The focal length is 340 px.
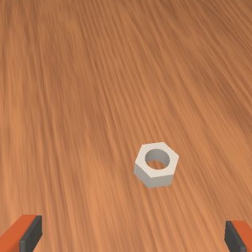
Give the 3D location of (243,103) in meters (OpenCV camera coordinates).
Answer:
(0.145, -0.028, 0.407)

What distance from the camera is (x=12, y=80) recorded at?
413 millimetres

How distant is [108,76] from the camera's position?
0.426 metres

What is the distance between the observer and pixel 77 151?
1.151ft

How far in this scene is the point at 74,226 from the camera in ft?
0.981

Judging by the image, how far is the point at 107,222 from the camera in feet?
0.993

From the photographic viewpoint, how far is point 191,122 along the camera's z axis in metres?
0.383

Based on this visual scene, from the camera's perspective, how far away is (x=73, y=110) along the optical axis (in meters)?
0.387

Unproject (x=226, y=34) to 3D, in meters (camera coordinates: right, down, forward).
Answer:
(0.151, -0.137, 0.498)

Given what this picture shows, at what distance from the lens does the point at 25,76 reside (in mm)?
419

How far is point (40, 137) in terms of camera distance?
360 millimetres
